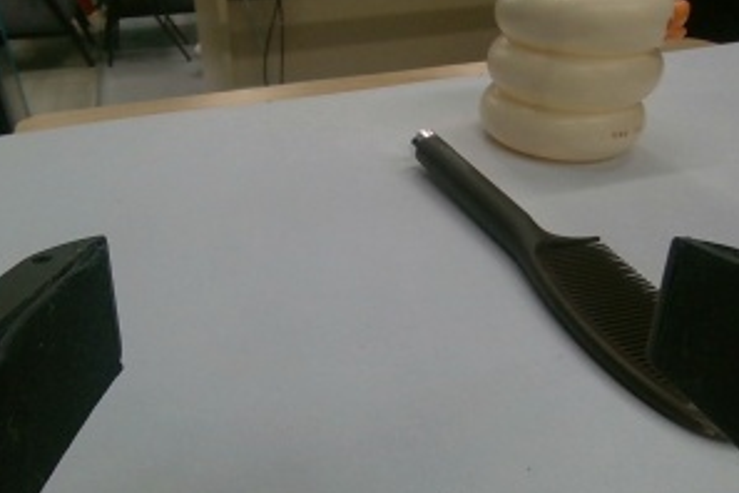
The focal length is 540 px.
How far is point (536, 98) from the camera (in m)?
0.321
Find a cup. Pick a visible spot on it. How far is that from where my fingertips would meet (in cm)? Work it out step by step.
Where the fingertips would meet: at (374, 256), depth ≈ 11.2 cm
Cup: at (588, 21), depth ≈ 28.7 cm
Forward = object depth − fingertip depth = 28.7 − 11.2 = 17.5 cm
Right of the fingertips ≈ 13.1 cm
Down from the fingertips ≈ -12.3 cm
Straight-line distance = √(forward² + right² + down²) = √(17.5² + 13.1² + (-12.3)²) = 25.1 cm
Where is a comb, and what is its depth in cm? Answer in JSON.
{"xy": [598, 297], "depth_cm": 21.6}
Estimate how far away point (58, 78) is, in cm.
290.7
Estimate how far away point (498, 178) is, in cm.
32.2
